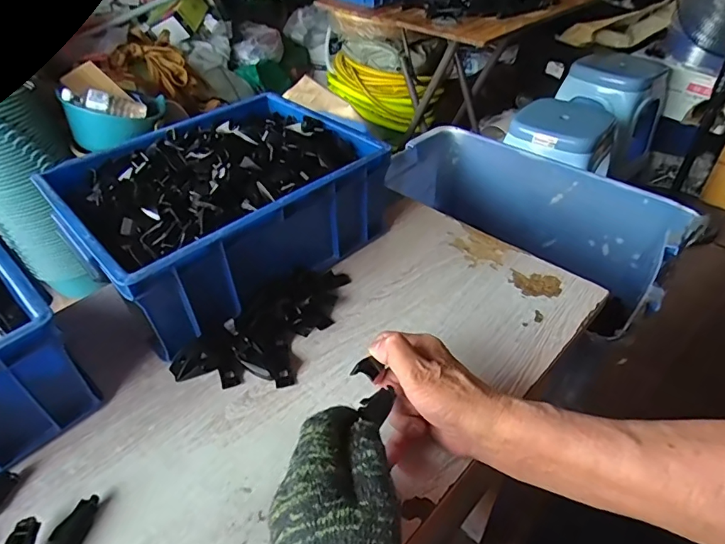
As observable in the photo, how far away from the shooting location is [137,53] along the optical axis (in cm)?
182.9

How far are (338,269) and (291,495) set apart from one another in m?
0.32

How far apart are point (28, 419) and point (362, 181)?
405mm

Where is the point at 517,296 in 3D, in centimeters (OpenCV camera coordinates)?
(18.2, 2.9, 54.9)

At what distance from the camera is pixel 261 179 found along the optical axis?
50.8 centimetres

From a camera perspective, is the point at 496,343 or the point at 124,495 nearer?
the point at 124,495

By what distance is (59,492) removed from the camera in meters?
0.40

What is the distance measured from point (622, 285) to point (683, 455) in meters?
0.65

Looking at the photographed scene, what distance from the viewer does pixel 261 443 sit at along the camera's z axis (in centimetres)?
42.5

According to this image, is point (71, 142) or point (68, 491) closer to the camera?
point (68, 491)

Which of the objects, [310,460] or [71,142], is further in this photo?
[71,142]

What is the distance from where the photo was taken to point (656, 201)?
0.78 metres

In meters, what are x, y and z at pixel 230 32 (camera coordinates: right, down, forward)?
(-0.634, -1.148, 2.240)

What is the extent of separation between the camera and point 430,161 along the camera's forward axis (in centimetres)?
102.6

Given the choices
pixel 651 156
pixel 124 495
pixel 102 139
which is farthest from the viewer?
pixel 651 156

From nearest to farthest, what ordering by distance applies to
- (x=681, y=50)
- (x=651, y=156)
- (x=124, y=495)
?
(x=124, y=495) < (x=681, y=50) < (x=651, y=156)

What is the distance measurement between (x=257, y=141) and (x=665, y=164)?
2.11 metres

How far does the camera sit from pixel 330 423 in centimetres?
33.6

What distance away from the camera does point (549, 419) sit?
34.4 centimetres

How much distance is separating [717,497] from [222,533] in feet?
1.15

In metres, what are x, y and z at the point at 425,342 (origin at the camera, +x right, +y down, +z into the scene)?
(0.053, 0.060, 0.395)

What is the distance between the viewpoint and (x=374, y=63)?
1.97 m

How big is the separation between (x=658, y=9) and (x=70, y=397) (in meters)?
2.26
